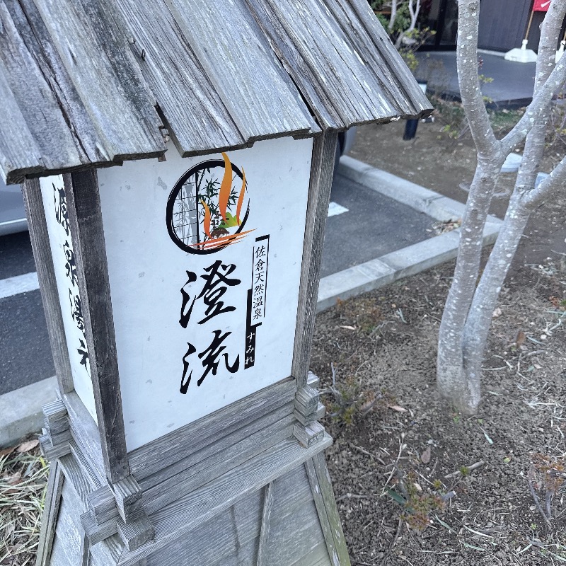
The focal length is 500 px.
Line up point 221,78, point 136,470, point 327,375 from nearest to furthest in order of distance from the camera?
point 221,78 → point 136,470 → point 327,375

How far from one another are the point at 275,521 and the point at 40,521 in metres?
1.26

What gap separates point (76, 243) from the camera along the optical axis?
3.68ft

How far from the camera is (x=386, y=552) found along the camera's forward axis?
2463mm

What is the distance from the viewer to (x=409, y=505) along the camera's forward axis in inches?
102

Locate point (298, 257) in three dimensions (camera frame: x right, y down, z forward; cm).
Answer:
(5, -9, 164)

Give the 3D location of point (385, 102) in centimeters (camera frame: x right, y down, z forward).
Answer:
(27, -49, 134)

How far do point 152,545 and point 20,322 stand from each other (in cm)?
274

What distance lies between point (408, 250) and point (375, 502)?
2599 millimetres

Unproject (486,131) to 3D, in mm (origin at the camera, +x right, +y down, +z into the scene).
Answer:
(966, -721, 2369)

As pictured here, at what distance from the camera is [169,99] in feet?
3.40

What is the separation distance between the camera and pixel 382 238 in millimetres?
5238

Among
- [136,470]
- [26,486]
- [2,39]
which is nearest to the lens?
[2,39]

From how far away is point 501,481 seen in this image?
275 centimetres

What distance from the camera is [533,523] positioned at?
2557mm

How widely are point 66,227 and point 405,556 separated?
221 centimetres

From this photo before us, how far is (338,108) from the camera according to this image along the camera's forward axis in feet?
4.10

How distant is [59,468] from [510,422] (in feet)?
8.36

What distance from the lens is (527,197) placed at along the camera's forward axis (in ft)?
9.02

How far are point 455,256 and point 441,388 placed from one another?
188 centimetres

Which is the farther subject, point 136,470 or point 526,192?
point 526,192

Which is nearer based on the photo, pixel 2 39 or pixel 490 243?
pixel 2 39

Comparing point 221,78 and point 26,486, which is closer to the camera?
point 221,78
